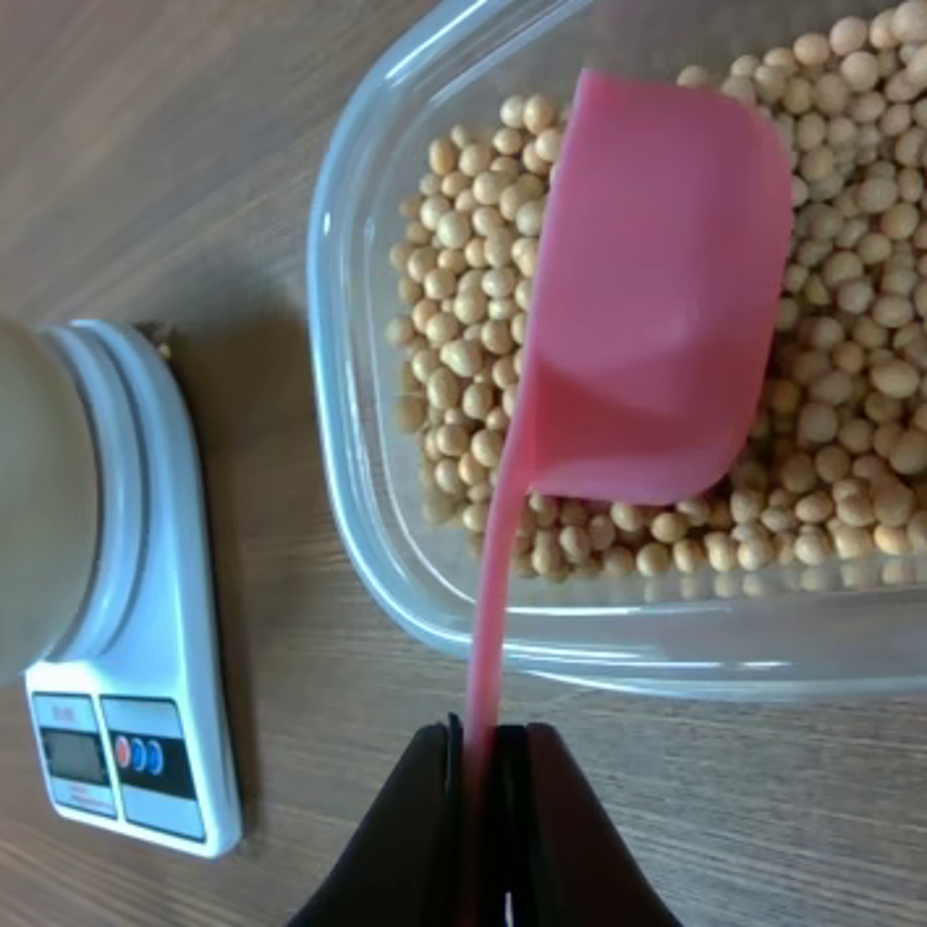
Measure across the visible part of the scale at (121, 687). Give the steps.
Actual size ≈ 21.0 cm
Edges: (82, 324), (143, 838)
Size in pixels = sqrt((143 - 82)^2 + (838 - 324)^2) = 518 px
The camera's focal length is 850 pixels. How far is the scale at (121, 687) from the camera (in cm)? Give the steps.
Depth = focal length * actual size / size in pixels = 850 * 21.0 / 518 = 34.5 cm
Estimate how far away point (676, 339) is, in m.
0.12
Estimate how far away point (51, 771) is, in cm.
39.9
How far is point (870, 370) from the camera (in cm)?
13.4
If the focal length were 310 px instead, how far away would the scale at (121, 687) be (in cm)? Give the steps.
Depth = focal length * actual size / size in pixels = 310 * 21.0 / 518 = 12.6 cm
